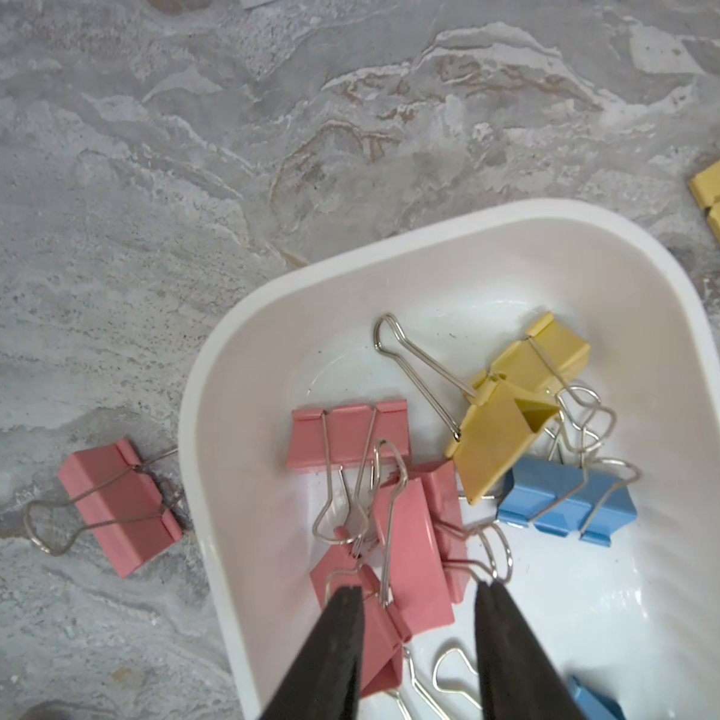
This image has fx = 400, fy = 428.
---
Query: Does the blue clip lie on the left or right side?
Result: right
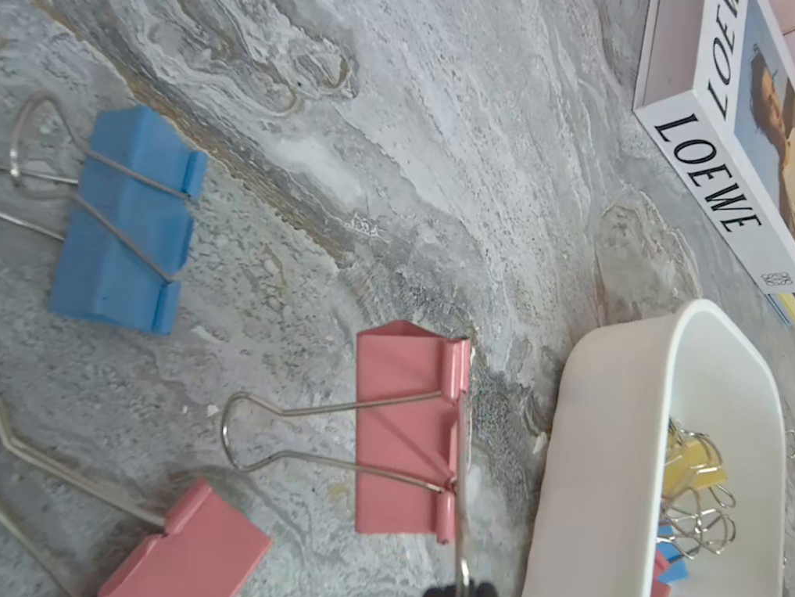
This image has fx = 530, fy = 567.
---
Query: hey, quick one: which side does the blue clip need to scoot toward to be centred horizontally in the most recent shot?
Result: right
